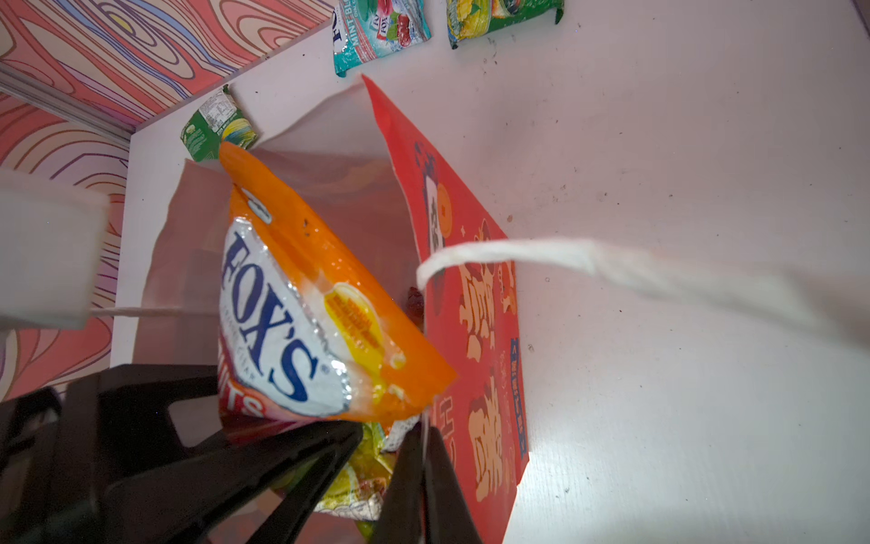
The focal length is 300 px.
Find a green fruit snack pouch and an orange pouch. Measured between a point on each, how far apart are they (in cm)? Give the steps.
Green fruit snack pouch: at (376, 27), depth ≈ 43.2 cm
Orange pouch: at (324, 354), depth ≈ 9.0 cm
Difference in the image plane ≈ 34.9 cm
Depth difference = 43.2 − 9.0 = 34.2 cm
Total distance = √(difference in the image plane² + depth difference²) = √(34.9² + 34.2²) = 48.9 cm
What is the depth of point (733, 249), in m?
0.274
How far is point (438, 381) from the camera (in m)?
0.086
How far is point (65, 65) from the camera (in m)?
0.581
